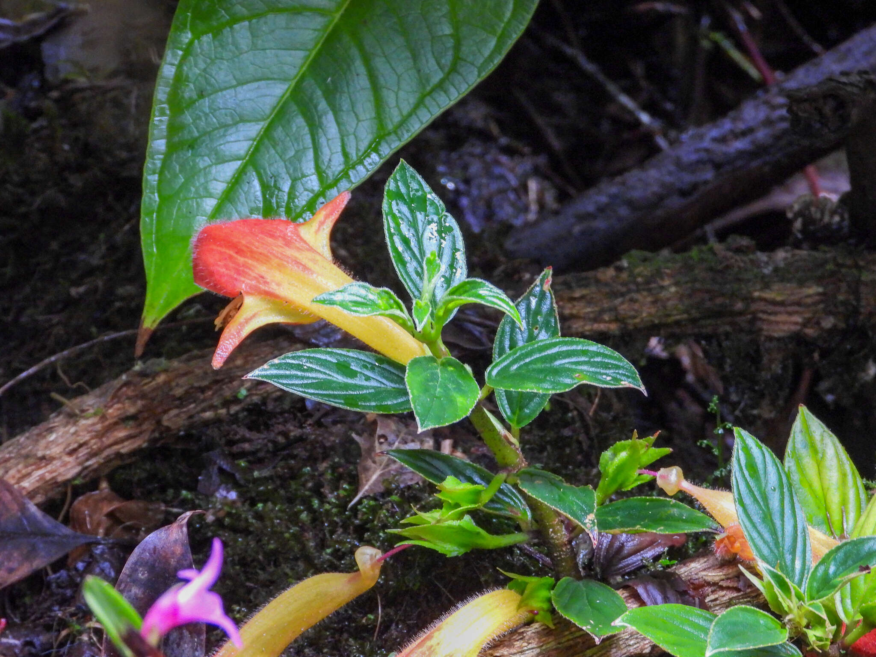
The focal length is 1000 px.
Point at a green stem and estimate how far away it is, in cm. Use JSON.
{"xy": [554, 538], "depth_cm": 25.3}
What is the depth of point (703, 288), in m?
0.343
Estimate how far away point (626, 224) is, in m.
0.394
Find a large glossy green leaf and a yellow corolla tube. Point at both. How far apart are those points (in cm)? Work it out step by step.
Large glossy green leaf: pixel (340, 379), depth: about 23.3 cm
Yellow corolla tube: pixel (285, 281), depth: about 24.0 cm
Difference in the image plane: about 2.7 cm
Depth difference = 24.0 - 23.3 = 0.7 cm
Total distance = sqrt(difference in the image plane^2 + depth difference^2) = sqrt(2.7^2 + 0.7^2) = 2.8 cm
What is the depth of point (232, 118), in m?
0.295
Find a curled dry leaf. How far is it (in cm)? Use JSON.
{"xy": [622, 552], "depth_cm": 26.3}
